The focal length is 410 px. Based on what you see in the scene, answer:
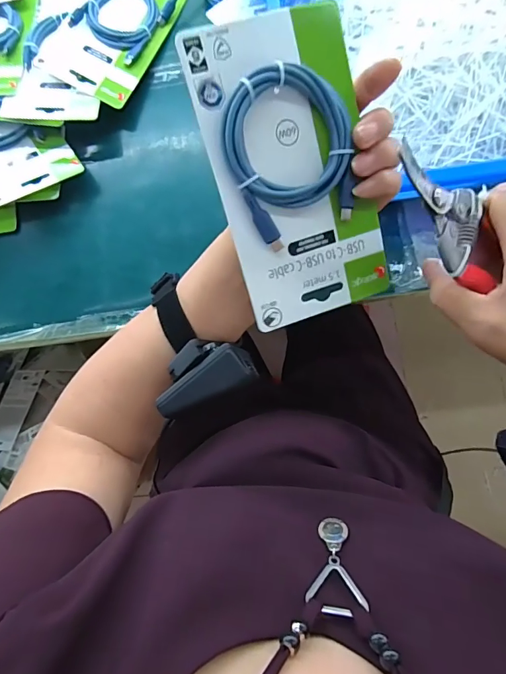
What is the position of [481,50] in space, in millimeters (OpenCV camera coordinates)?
(200, -251, 356)

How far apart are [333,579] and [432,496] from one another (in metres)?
0.294

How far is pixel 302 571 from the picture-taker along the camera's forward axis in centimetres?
22.2

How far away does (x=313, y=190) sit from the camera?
0.841 feet

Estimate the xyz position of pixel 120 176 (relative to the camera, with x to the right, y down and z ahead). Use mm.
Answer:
(-148, -178, 456)

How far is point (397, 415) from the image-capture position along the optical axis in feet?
1.851

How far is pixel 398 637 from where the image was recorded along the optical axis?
19.1 cm

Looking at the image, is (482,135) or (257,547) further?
(482,135)

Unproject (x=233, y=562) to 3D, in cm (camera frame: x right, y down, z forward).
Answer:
(-1.0, 11.9, 21.7)

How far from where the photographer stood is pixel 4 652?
16.6 cm

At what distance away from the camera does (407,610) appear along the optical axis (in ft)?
0.662

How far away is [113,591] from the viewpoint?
195 mm

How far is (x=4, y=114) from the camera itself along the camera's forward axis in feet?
1.419

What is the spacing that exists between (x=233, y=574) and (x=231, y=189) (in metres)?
0.215

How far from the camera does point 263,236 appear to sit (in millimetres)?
260

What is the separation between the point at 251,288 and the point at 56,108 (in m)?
0.338

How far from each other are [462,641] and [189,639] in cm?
12.4

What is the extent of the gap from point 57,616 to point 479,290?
10.65 inches

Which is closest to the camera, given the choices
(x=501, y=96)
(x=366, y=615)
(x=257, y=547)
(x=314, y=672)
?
(x=314, y=672)

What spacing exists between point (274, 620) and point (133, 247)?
36.8 cm

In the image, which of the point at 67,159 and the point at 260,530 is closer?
the point at 260,530

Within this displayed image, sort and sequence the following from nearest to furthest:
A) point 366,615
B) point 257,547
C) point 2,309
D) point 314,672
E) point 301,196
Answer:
point 314,672 < point 366,615 < point 257,547 < point 301,196 < point 2,309

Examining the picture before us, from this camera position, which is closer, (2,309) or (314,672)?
(314,672)
